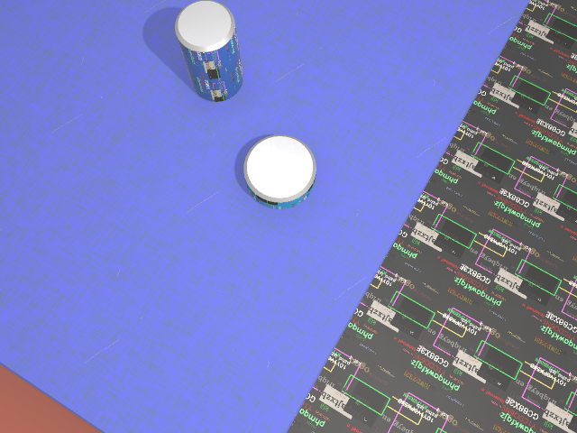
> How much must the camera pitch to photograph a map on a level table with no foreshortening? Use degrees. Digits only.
17
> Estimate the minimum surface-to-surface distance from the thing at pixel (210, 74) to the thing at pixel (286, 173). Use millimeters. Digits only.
80
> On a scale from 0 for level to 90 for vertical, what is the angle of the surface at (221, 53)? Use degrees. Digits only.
90
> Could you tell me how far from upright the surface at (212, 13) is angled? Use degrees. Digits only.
90
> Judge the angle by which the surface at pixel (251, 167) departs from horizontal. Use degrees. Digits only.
1
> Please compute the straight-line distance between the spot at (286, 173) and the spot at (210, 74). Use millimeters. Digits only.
144
